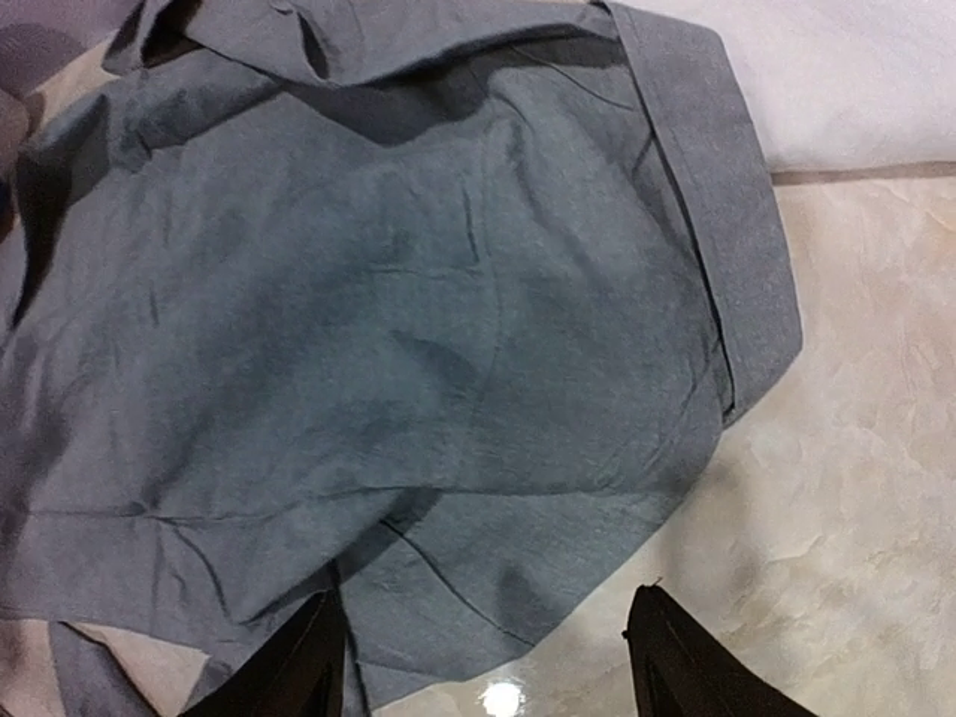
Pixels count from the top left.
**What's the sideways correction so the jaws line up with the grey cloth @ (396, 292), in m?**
left by 0.038

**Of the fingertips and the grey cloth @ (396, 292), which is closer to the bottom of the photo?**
the fingertips

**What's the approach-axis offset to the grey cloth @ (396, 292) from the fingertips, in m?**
0.156

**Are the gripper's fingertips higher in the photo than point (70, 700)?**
yes

